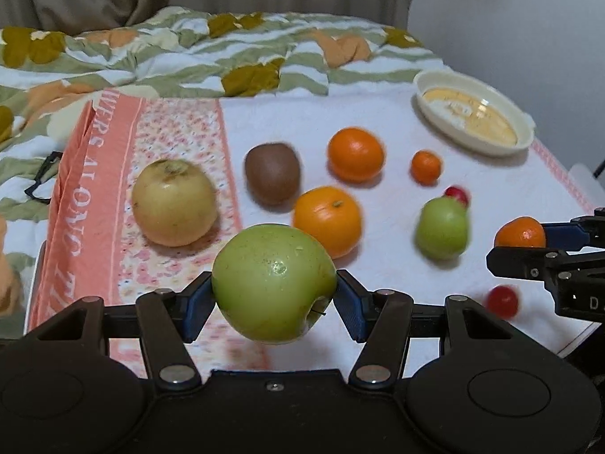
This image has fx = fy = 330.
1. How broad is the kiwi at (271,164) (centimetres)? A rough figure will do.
approx. 5 cm
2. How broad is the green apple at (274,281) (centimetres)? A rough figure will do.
approx. 5 cm
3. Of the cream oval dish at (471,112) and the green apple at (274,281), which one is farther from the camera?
the cream oval dish
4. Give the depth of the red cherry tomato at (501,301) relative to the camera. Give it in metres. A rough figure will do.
approx. 0.22 m
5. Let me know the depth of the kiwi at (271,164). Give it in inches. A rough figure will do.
approx. 11 in
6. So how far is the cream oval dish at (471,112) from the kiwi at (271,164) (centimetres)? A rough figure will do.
approx. 36 cm
